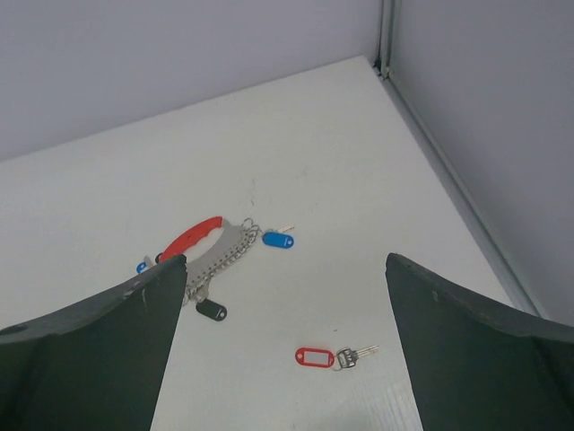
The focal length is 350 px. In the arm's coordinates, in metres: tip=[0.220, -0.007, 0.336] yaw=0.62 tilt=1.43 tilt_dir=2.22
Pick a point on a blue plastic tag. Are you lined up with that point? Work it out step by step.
Blue plastic tag: at (272, 238)
Where the gripper would land, going straight down: (328, 373)
Gap right in the image ≈ -0.074 m
Gap up in the image ≈ 0.188 m
Image right, in the arm's axes = (cos(yaw), sin(yaw)) = (cos(0.62), sin(0.62)) = (0.814, 0.581)
Image up, in the arm's axes = (-sin(yaw), cos(yaw)) = (-0.581, 0.814)
Move = gap right × image right + gap up × image up = -0.074 × (0.814, 0.581) + 0.188 × (-0.581, 0.814) = (-0.169, 0.110) m
Target = tip + move = (0.220, -0.007) + (-0.169, 0.110) = (0.051, 0.103) m
Length of the move = √((-0.169)² + 0.110²) = 0.202 m
Lined up (within 0.02 m)? 0.202 ≥ 0.02, so no
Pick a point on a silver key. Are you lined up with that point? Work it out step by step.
Silver key: at (347, 356)
Where the gripper would land, going straight down: (328, 373)
Gap right in the image ≈ 0.024 m
Gap up in the image ≈ 0.018 m
Image right, in the arm's axes = (cos(yaw), sin(yaw)) = (cos(0.62), sin(0.62)) = (0.814, 0.581)
Image up, in the arm's axes = (-sin(yaw), cos(yaw)) = (-0.581, 0.814)
Move = gap right × image right + gap up × image up = 0.024 × (0.814, 0.581) + 0.018 × (-0.581, 0.814) = (0.009, 0.029) m
Target = tip + move = (0.220, -0.007) + (0.009, 0.029) = (0.229, 0.022) m
Length of the move = √(0.009² + 0.029²) = 0.030 m
Lined up (within 0.02 m)? 0.030 ≥ 0.02, so no
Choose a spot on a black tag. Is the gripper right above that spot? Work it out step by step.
Black tag: at (210, 309)
Where the gripper would land, going straight down: (328, 373)
Gap right in the image ≈ -0.160 m
Gap up in the image ≈ 0.084 m
Image right, in the arm's axes = (cos(yaw), sin(yaw)) = (cos(0.62), sin(0.62)) = (0.814, 0.581)
Image up, in the arm's axes = (-sin(yaw), cos(yaw)) = (-0.581, 0.814)
Move = gap right × image right + gap up × image up = -0.160 × (0.814, 0.581) + 0.084 × (-0.581, 0.814) = (-0.179, -0.025) m
Target = tip + move = (0.220, -0.007) + (-0.179, -0.025) = (0.041, -0.032) m
Length of the move = √((-0.179)² + (-0.025)²) = 0.181 m
Lined up (within 0.02 m)? 0.181 ≥ 0.02, so no
